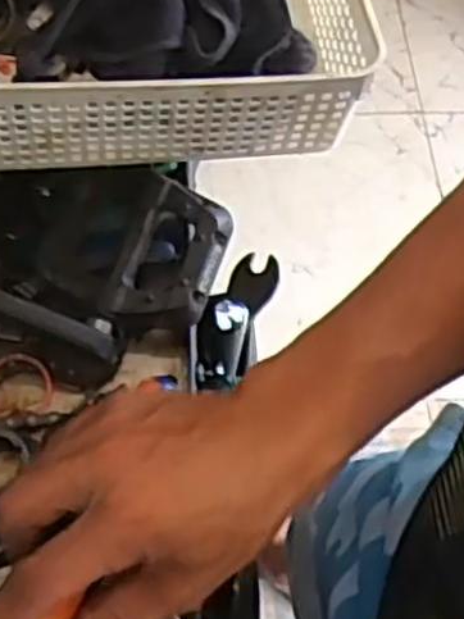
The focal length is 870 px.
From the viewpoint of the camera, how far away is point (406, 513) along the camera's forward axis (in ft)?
1.882

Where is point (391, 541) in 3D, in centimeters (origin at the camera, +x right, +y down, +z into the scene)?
(9.5, 13.7, 56.6)

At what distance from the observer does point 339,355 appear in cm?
41.3

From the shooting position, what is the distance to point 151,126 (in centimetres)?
47.4

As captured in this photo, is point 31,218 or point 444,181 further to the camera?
point 444,181

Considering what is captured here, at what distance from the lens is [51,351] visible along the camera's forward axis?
0.548 meters

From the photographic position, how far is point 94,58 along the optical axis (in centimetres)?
48.2

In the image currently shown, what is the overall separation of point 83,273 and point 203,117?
0.468 feet

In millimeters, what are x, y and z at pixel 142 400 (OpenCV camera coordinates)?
(-41, 41, 407)

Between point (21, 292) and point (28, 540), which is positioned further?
point (21, 292)

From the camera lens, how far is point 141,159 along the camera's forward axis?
0.501m

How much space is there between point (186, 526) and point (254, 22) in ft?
0.933

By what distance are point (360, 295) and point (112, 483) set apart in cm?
14.8

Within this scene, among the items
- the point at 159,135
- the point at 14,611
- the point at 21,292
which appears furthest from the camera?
the point at 21,292

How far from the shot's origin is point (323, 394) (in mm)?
406

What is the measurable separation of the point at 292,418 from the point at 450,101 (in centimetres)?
148.7

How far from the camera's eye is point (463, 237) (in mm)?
408

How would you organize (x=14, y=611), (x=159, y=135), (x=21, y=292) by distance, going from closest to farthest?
(x=14, y=611)
(x=159, y=135)
(x=21, y=292)

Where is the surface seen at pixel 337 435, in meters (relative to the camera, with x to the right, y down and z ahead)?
(0.045, 0.054, 0.401)

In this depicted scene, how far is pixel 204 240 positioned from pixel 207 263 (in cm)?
1.6

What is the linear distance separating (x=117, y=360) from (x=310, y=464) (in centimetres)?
19.4

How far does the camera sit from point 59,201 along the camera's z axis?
1.919 ft

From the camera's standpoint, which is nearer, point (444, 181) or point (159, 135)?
point (159, 135)
